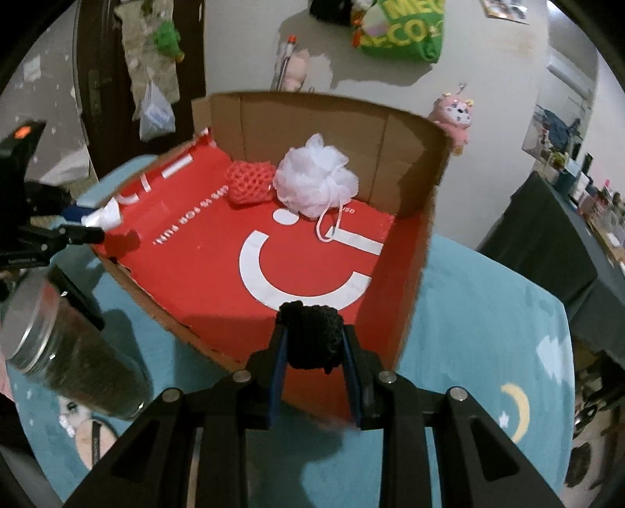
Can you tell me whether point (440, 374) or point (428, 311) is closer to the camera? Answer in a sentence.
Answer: Point (440, 374) sits closer.
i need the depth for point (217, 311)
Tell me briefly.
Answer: Close to 197mm.
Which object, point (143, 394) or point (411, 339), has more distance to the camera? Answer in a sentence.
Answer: The more distant is point (411, 339).
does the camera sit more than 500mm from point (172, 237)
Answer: no
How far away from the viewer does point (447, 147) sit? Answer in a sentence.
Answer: The camera is 191mm from point (447, 147).
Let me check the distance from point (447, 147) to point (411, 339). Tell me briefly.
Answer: Around 192mm, point to point.
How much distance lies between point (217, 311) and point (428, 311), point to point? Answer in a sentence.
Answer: It's about 199mm.
